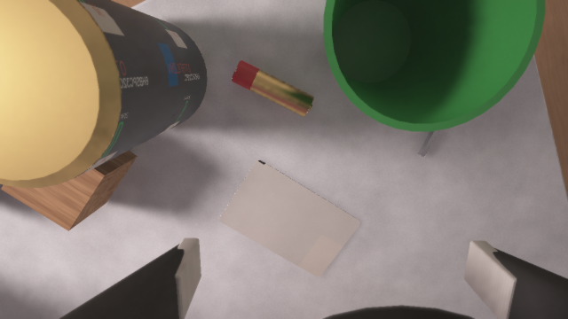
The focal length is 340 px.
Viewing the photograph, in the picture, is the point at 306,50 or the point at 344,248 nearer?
the point at 306,50

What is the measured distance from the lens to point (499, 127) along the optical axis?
0.221 metres

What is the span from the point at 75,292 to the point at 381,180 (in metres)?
0.242

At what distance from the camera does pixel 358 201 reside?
0.772 ft

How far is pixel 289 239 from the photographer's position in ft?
0.796

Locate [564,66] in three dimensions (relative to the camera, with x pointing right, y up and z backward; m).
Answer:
(0.672, 0.225, -0.813)

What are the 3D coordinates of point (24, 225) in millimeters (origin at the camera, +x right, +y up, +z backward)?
(-186, -47, -243)

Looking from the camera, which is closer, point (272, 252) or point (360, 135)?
point (360, 135)

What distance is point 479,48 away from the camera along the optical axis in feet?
0.473

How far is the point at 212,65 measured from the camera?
21.3cm

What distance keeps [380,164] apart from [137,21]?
0.166m

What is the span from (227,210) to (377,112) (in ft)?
0.472

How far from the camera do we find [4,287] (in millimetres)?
257

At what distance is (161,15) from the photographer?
205 mm

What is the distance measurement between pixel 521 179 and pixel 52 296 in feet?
1.150

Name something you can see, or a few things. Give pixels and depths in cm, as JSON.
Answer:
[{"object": "card", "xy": [288, 219], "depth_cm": 23.9}, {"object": "cup", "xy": [429, 56], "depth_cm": 18.1}, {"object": "battery", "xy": [272, 89], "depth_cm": 20.2}, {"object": "can", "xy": [88, 85], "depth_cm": 9.7}]

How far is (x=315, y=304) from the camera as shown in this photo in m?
0.257
